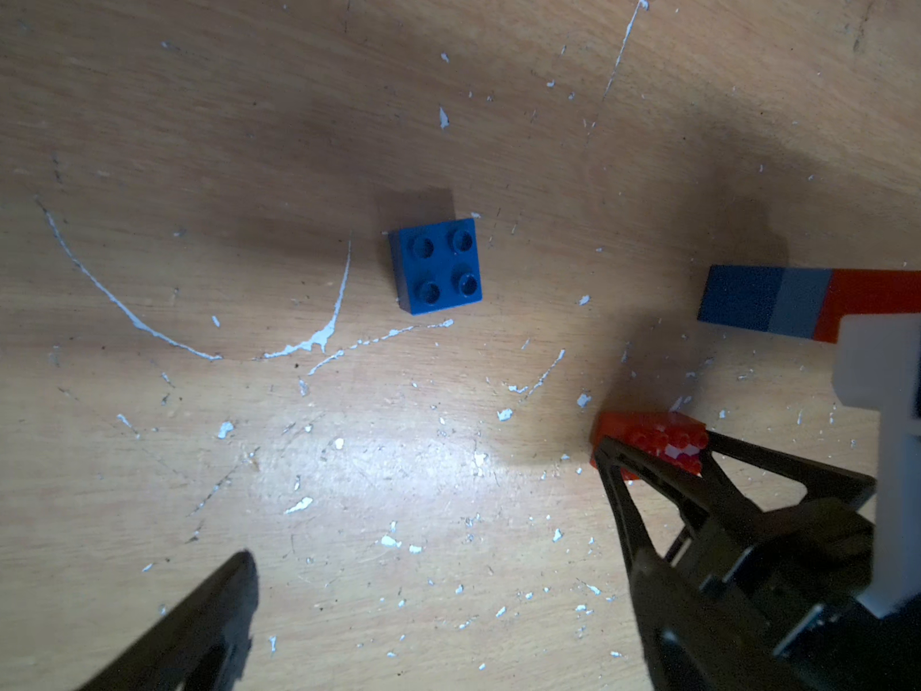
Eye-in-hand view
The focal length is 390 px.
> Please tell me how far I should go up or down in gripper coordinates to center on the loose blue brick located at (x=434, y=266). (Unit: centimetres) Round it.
5 cm up
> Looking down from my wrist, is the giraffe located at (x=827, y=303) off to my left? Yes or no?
no
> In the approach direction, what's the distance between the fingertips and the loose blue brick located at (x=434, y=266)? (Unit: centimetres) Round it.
9 cm
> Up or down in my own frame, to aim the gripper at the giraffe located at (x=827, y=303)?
up
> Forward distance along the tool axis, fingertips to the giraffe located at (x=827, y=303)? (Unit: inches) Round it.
4 in
